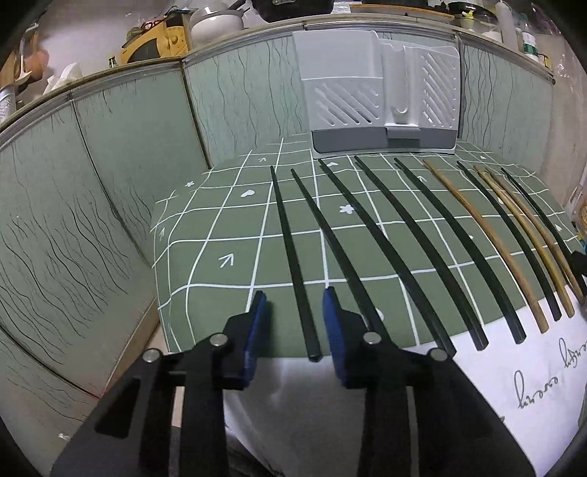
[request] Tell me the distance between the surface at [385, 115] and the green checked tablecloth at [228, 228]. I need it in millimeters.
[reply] 246
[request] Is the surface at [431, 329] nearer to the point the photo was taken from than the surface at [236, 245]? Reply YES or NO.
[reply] YES
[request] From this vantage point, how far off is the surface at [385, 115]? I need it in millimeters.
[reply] 249
